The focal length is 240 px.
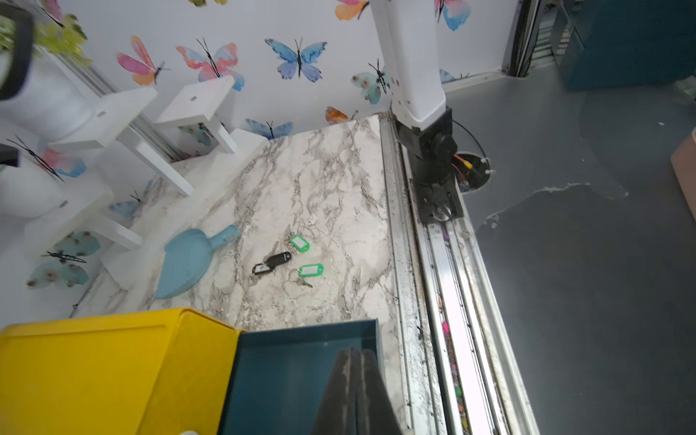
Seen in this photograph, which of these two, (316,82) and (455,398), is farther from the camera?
(316,82)

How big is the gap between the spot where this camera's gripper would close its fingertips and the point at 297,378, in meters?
0.231

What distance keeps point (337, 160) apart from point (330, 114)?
21.7 cm

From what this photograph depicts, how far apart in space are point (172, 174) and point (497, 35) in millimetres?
810

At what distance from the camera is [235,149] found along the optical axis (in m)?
0.680

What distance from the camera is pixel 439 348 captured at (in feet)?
1.084

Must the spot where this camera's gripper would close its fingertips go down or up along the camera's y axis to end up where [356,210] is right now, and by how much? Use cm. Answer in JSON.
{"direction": "up", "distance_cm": 7.2}

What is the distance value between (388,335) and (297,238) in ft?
0.787

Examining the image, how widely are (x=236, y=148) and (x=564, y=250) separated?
747mm

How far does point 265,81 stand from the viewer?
65.1 cm

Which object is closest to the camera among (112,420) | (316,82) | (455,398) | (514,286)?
(112,420)

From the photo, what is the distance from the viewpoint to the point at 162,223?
23.08 inches

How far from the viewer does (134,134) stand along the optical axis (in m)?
0.495

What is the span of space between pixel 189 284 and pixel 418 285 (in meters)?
0.429

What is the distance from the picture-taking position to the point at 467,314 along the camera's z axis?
0.345m

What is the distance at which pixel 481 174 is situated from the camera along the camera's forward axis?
46.0cm

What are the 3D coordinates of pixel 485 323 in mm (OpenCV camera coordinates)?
(181, 129, 331)

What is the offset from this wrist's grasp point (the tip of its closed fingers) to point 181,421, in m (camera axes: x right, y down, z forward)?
(-0.123, 0.085, 0.081)

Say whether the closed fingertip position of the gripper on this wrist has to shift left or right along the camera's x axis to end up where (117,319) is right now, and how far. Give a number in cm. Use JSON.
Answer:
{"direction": "left", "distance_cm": 19.3}

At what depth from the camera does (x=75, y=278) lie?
0.559 m

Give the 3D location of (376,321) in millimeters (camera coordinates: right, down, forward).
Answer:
(26, 97, 254)

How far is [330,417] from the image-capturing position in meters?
0.061

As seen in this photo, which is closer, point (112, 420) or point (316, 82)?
point (112, 420)

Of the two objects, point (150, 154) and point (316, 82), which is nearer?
point (150, 154)

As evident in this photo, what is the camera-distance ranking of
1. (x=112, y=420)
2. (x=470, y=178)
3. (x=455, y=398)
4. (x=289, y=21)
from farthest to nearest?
1. (x=289, y=21)
2. (x=470, y=178)
3. (x=455, y=398)
4. (x=112, y=420)

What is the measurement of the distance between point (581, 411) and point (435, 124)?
1.130 ft

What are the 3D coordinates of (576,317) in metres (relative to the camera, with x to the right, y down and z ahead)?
(0.287, 0.115, 0.311)
